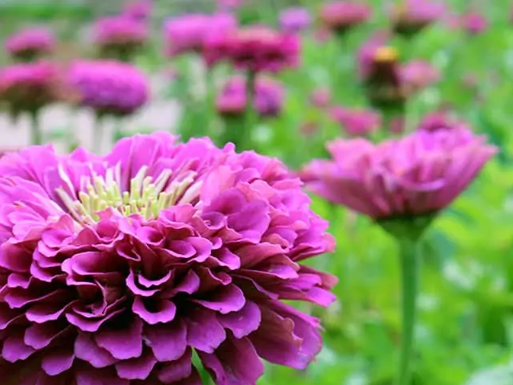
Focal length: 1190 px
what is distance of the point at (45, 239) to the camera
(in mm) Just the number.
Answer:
244
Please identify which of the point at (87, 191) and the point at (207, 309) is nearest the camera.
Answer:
point at (207, 309)
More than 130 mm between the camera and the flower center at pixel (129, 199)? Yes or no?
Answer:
yes
